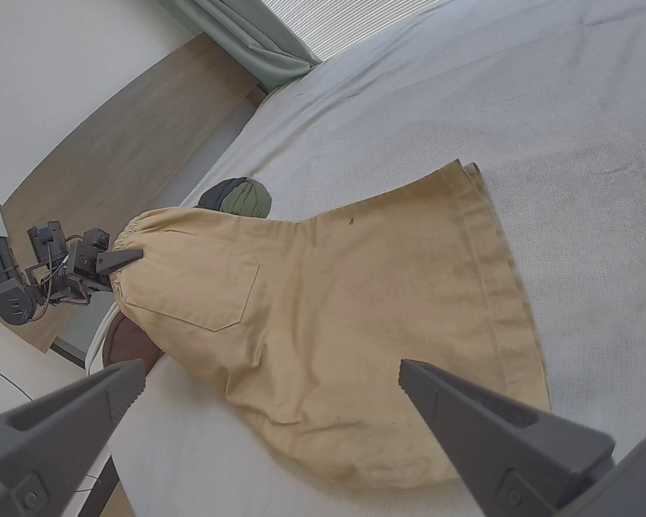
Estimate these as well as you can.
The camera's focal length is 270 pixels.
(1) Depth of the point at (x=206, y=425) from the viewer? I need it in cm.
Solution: I'd say 26.1 centimetres.
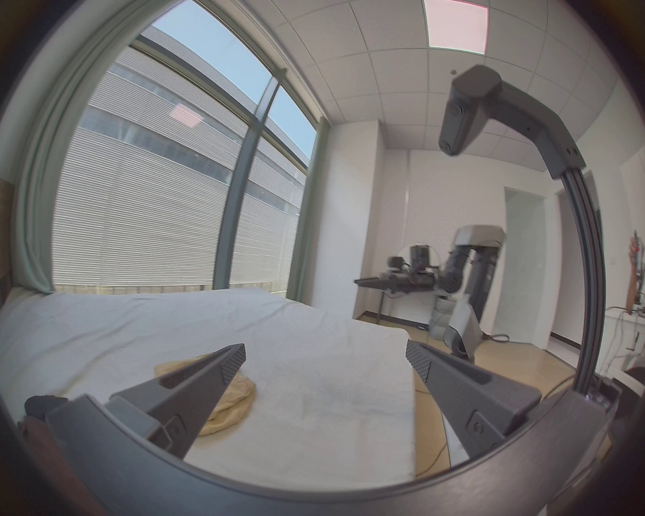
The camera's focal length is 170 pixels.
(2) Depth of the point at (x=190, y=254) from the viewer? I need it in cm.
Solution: I'd say 119.7 centimetres.
